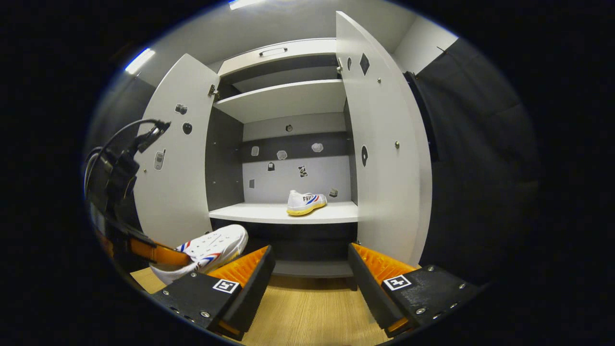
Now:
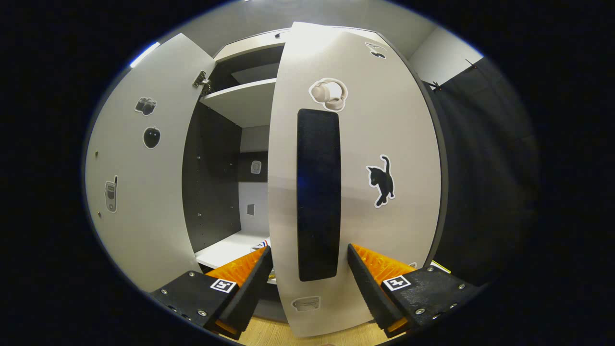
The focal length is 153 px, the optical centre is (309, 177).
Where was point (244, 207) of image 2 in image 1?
[247, 182]
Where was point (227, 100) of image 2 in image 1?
[232, 104]
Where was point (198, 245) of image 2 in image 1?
[212, 206]
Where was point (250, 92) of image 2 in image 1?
[247, 99]
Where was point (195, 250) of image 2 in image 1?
[209, 209]
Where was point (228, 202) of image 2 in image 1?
[235, 177]
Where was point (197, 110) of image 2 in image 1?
[212, 111]
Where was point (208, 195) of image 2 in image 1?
[221, 170]
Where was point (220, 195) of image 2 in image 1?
[229, 171]
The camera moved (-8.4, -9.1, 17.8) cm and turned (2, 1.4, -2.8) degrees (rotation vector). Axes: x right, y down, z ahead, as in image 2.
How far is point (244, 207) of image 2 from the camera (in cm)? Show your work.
Match in image 1: (247, 182)
Lens distortion: too large to triangulate
Depth ≈ 53.4 cm
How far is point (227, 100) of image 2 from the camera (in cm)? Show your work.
Match in image 1: (232, 104)
Lens distortion: too large to triangulate
Depth ≈ 31.8 cm
